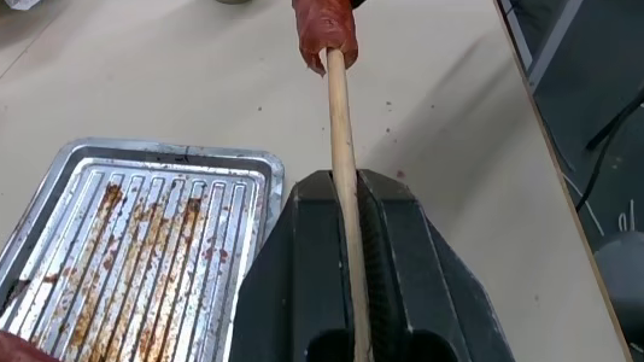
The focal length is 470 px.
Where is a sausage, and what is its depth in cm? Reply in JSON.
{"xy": [325, 15], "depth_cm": 14.1}
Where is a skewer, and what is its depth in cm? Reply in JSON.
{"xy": [340, 142], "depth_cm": 10.2}
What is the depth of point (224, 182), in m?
0.284
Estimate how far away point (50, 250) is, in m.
0.243
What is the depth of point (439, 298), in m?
0.062
